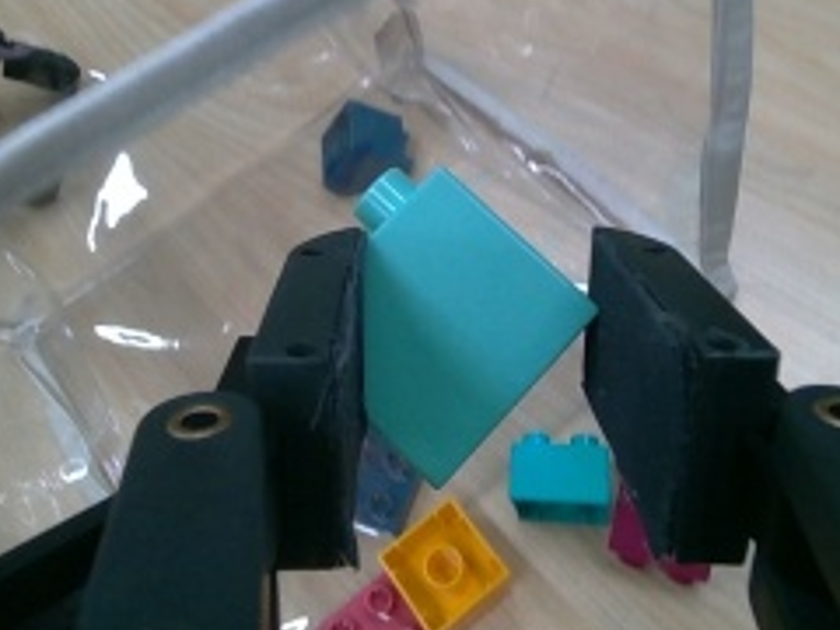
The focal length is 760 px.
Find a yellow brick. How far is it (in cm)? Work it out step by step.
Location: (453, 565)
Opposite edges: (406, 602), (484, 537)
Size in the image = sqrt((484 - 406)^2 + (602 - 537)^2) = 102 px
Actual size: about 3.2 cm
Depth = focal length * actual size / size in the image = 760 * 3.2 / 102 = 23.8 cm
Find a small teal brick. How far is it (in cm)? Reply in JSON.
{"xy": [561, 477], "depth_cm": 24.3}
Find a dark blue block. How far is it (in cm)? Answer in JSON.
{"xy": [365, 141], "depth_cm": 34.2}
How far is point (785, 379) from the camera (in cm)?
27.3
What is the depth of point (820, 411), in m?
0.069
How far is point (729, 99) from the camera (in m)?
0.212
